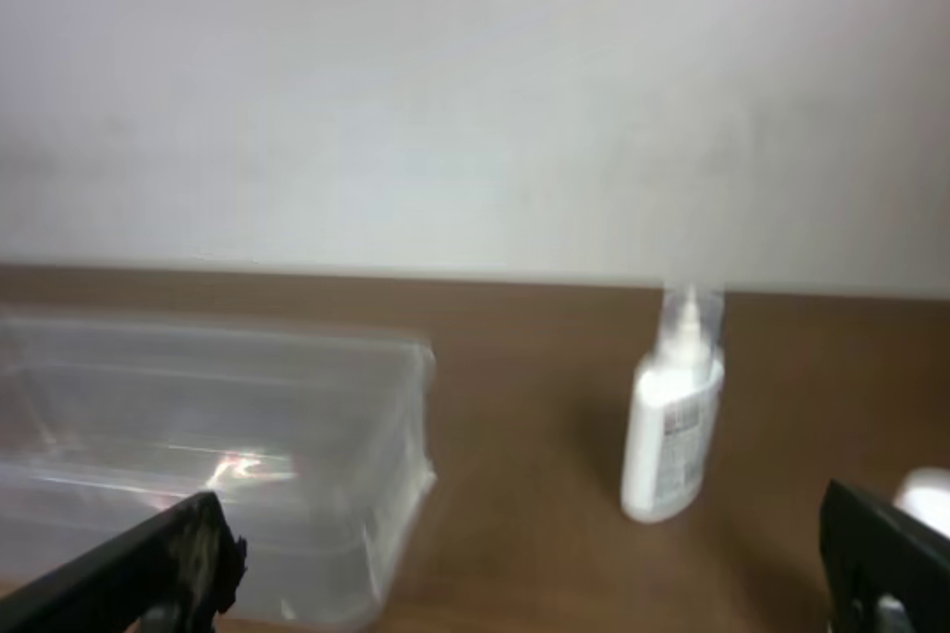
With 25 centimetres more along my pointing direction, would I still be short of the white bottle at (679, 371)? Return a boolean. False
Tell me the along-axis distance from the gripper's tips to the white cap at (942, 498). 8.9 centimetres
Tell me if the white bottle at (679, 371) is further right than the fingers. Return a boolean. True
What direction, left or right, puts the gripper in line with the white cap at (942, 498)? Right
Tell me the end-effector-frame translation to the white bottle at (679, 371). 9.2 centimetres right, 7.9 centimetres down, 18.7 centimetres forward
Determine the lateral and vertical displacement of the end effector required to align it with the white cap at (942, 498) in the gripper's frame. 16.0 centimetres right, 7.5 centimetres down
